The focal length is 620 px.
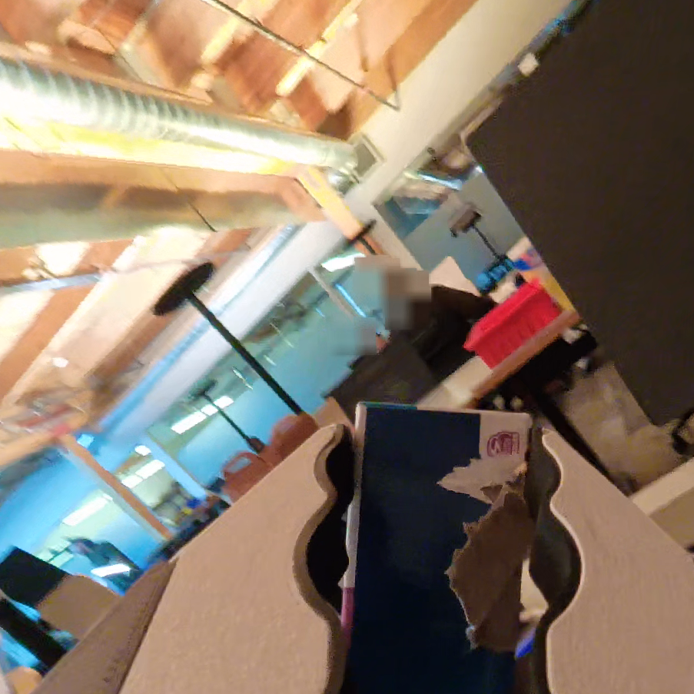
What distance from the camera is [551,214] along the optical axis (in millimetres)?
501

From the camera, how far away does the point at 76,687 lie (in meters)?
0.073

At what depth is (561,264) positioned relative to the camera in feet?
1.608

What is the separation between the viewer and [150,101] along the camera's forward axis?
3.821m

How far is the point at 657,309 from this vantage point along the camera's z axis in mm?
443

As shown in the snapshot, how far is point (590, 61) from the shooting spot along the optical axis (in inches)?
19.61

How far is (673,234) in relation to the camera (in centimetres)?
44.4

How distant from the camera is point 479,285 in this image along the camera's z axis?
513.9 centimetres
